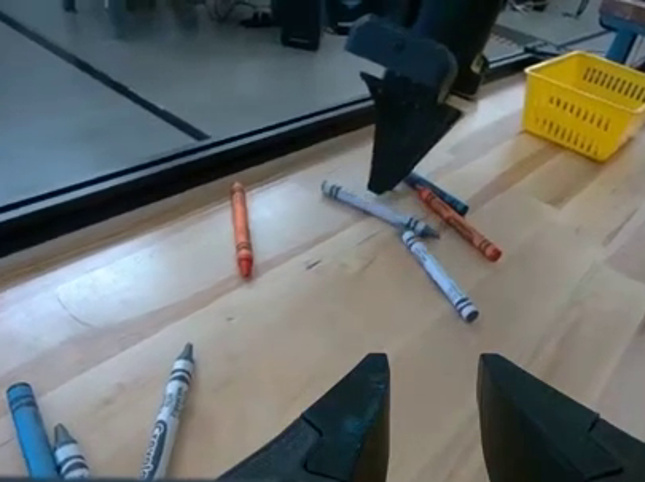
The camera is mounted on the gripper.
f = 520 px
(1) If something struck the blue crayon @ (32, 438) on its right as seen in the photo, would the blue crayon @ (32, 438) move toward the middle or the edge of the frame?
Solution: the edge
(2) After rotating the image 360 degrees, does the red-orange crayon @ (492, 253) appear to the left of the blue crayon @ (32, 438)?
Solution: no
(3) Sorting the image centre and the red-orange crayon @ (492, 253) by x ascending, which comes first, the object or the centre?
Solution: the centre
